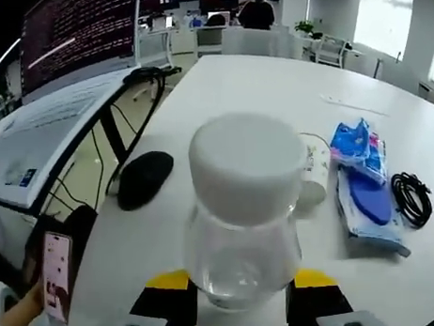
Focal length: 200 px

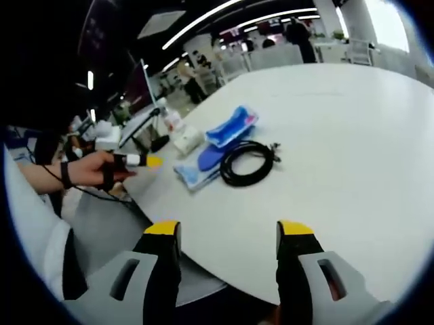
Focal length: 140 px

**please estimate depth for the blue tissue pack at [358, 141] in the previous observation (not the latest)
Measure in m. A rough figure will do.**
0.28 meters, roughly.

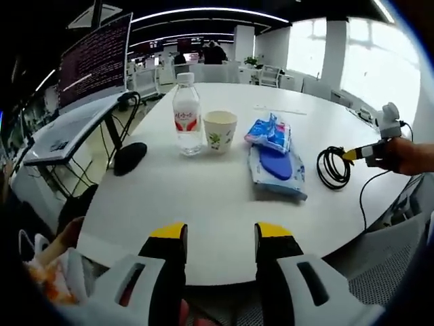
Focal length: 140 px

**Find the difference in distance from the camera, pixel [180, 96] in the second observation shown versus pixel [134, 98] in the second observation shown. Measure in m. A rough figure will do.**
3.76 meters behind.

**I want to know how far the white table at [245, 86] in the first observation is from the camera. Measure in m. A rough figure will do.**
It's 0.56 meters away.

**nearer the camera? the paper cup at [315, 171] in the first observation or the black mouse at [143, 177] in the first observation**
the paper cup

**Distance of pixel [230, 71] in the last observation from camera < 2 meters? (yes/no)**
Yes.

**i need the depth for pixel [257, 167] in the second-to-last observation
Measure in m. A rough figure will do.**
0.28 meters, roughly.

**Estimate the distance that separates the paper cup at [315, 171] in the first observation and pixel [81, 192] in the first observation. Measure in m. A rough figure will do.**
Around 1.68 meters.

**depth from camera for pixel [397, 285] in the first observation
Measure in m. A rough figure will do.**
0.13 meters.

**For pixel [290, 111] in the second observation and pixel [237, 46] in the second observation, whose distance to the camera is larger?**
I think pixel [237, 46] in the second observation.

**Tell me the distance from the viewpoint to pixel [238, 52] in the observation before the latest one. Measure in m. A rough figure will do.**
2.96 meters from the camera.

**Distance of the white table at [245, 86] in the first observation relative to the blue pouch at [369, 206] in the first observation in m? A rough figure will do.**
Roughly 0.47 meters.

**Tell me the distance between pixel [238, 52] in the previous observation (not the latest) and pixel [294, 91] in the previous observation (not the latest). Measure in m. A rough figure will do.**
The distance is about 3.53 meters.

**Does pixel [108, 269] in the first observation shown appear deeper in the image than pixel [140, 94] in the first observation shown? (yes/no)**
No.

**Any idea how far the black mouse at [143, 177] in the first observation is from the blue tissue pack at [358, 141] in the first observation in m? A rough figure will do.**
0.35 meters

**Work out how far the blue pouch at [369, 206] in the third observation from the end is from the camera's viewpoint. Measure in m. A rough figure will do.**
Roughly 0.21 meters.

